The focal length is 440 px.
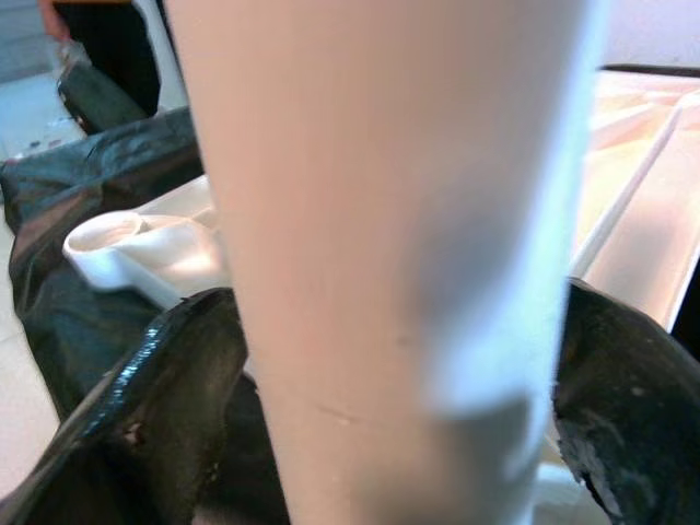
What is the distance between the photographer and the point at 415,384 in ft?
0.198

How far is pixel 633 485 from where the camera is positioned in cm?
6.4

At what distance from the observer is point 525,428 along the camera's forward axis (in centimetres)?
7.2

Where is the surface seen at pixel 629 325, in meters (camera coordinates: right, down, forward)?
(0.043, 0.011, 0.068)

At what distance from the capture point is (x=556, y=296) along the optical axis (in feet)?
0.223

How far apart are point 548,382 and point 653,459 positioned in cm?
1.8

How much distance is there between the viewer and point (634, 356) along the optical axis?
0.065 metres

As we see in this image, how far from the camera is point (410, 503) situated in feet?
0.227

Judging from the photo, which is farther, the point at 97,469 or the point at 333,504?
the point at 333,504

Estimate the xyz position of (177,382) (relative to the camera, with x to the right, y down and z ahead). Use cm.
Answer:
(-2.7, 1.9, 6.7)

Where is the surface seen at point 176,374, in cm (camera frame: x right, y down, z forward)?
(-2.7, 1.8, 6.6)

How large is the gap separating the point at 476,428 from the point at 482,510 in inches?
0.82

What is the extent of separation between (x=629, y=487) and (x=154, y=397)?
7.0 cm

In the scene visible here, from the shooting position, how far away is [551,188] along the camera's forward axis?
60 millimetres

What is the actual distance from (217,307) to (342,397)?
1.20 inches

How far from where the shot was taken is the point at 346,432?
6.7 centimetres

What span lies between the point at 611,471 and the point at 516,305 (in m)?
0.032

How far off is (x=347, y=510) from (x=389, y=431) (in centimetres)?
2.2

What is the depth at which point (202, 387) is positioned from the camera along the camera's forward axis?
0.241 ft
